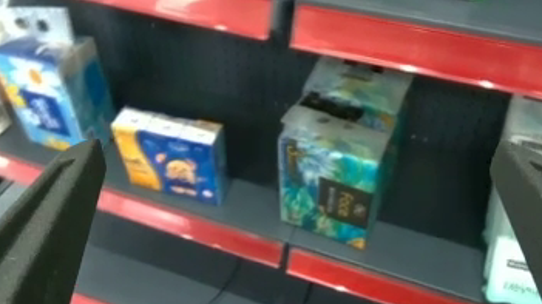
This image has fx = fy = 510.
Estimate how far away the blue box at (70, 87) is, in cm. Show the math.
True size ≈ 14.8 cm
Edges: (14, 106), (104, 77)
Size in the image = √((104 - 14)² + (106 - 77)²) = 95 px
Distance from the camera = focal length · true size / size in the image = 510 · 14.8 / 95 = 79.5 cm
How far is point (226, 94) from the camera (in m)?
0.948
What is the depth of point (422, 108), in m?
0.838
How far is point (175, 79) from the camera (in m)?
0.968
